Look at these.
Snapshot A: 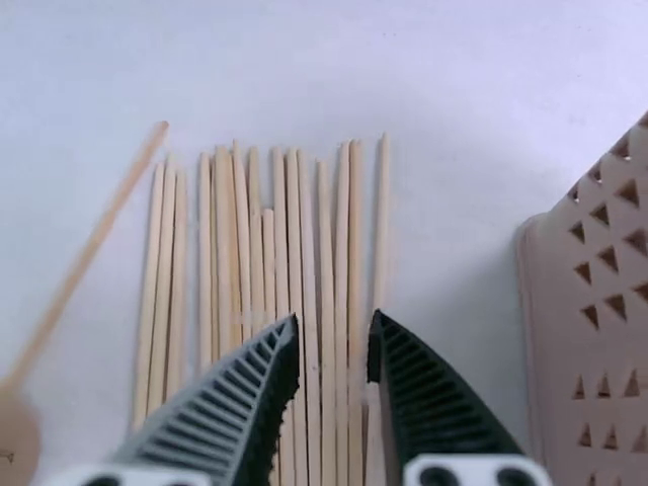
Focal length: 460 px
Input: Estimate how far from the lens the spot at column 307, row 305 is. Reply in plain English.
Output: The spot at column 307, row 305 lies at roughly 8.4 inches from the camera.
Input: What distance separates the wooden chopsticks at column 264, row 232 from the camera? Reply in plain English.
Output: Along the camera's viewing axis, the wooden chopsticks at column 264, row 232 is 8.7 inches out.
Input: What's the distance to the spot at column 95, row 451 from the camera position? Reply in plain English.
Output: The z-distance from the camera to the spot at column 95, row 451 is 7.7 inches.
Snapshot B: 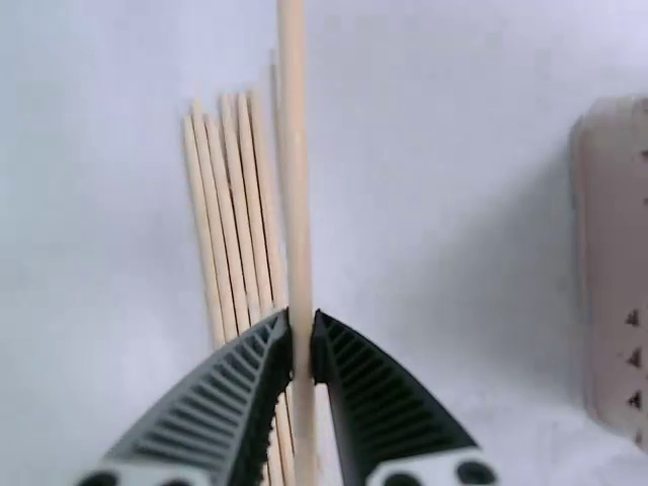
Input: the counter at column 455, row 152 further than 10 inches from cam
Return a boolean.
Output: false
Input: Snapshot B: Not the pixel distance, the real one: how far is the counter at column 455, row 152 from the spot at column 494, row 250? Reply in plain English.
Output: A straight line from the counter at column 455, row 152 to the spot at column 494, row 250 would be 1.9 inches long.
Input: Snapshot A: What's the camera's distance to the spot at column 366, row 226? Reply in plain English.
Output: The depth of the spot at column 366, row 226 is 8.7 inches.
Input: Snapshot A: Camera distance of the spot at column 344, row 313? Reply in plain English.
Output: The spot at column 344, row 313 is at a depth of 8.3 inches.
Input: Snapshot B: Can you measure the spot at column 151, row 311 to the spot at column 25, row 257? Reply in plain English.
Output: A string stretched from the spot at column 151, row 311 to the spot at column 25, row 257 would measure 2.8 inches.
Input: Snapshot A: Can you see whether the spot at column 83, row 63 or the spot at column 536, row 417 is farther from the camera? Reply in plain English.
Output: From the camera's viewpoint, the farther of the spot at column 83, row 63 and the spot at column 536, row 417 is the spot at column 83, row 63.
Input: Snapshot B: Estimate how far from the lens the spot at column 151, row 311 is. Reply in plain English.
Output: The camera sees the spot at column 151, row 311 at a depth of 9.1 inches.
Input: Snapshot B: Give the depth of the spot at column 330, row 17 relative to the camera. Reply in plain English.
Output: The camera sees the spot at column 330, row 17 at a depth of 8.3 inches.
